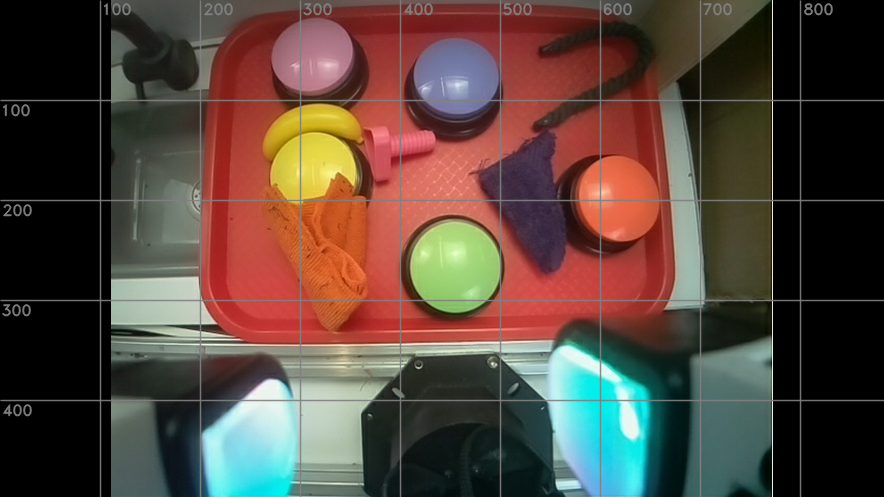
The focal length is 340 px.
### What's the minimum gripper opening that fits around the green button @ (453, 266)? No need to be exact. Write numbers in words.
eight centimetres

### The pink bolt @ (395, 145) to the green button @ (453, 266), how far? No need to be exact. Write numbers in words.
eleven centimetres

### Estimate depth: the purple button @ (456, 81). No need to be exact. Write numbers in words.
twenty-eight centimetres

